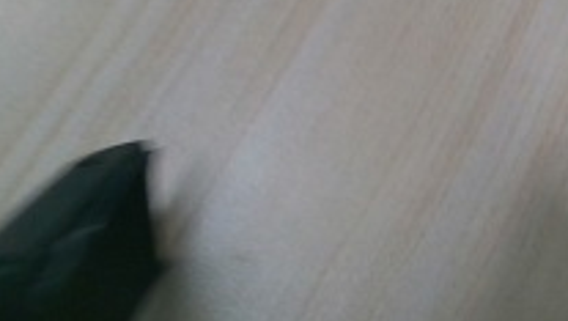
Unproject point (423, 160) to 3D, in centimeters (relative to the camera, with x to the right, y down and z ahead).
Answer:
(2.6, 0.0, 10.9)

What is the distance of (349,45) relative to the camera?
119mm

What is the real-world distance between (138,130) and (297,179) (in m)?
0.032

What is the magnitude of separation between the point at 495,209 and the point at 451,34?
38 millimetres

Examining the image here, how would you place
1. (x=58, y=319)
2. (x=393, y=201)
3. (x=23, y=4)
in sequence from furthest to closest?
(x=23, y=4), (x=393, y=201), (x=58, y=319)

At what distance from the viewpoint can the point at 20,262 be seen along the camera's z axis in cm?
6.4

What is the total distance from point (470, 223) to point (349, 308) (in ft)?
0.085

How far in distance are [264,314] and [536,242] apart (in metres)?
0.048

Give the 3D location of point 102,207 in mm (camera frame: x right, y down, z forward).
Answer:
(-22, 6, 75)

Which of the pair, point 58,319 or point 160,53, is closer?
point 58,319

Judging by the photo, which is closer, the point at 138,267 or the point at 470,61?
the point at 138,267

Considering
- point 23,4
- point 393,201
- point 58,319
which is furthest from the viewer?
point 23,4

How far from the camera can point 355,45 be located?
0.391ft

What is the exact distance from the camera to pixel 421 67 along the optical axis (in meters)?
0.116

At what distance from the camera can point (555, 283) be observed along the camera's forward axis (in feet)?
0.323

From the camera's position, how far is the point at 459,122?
11.1 cm

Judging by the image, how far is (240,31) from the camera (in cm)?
12.2

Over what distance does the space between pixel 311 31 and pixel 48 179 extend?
0.058 meters

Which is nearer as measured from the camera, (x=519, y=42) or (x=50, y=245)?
(x=50, y=245)

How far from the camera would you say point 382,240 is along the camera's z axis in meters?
0.104

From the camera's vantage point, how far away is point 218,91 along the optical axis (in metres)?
0.117

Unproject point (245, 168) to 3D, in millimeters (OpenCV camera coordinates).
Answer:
(-7, 1, 111)
